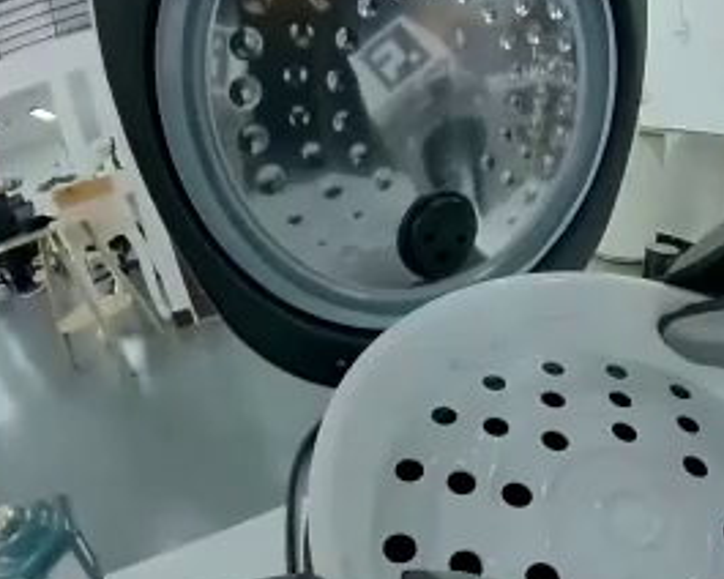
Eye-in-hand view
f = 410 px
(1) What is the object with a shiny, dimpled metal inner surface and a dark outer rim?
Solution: The open lid of a cooker
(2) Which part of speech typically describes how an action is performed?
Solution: An adverb
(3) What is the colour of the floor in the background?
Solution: The floor is grey.
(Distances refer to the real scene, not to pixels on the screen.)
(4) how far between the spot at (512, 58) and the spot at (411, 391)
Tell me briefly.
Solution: About 6.7 in.
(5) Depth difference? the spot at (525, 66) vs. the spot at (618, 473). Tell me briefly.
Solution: 2.2 in.
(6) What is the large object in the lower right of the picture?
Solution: A white steamer tray with holes
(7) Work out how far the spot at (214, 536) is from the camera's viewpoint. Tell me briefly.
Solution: Maybe 13.9 in.
